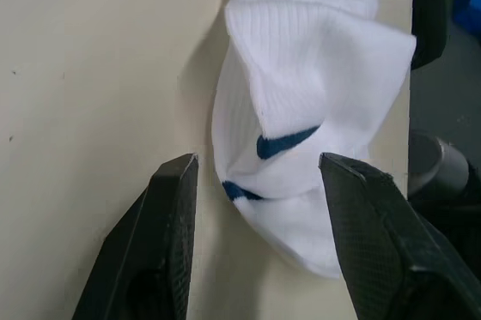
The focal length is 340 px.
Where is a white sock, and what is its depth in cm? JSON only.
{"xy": [313, 71], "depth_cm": 12.0}
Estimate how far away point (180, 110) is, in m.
0.148
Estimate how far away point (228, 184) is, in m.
0.112
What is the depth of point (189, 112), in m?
0.149
